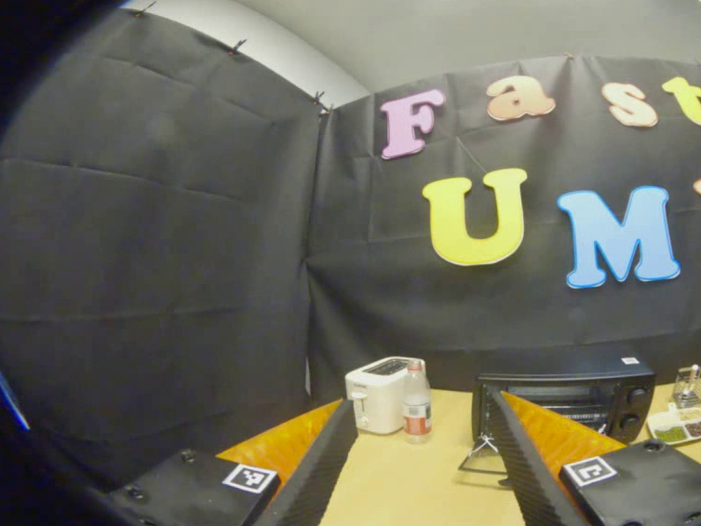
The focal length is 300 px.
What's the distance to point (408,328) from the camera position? 965 millimetres
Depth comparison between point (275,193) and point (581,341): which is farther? Point (275,193)
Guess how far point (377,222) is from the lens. 1096 millimetres
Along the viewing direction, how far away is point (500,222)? 814 millimetres
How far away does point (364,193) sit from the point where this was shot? 1168 millimetres
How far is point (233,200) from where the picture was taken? 1032 millimetres
